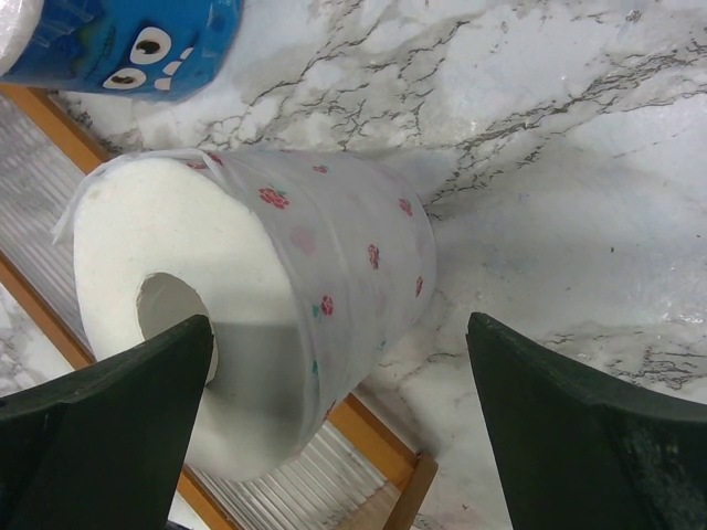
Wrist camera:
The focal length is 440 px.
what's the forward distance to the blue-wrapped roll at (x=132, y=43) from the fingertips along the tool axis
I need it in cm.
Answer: Looks like 12.2 centimetres.
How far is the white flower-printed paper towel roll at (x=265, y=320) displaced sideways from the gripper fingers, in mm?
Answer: Should be 19 millimetres to the left.
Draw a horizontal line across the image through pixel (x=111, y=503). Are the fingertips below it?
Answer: No.
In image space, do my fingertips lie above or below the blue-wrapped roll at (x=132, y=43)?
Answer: In the camera image, the fingertips are below the blue-wrapped roll at (x=132, y=43).
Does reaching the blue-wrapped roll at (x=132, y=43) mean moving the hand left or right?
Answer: It's left for the blue-wrapped roll at (x=132, y=43).
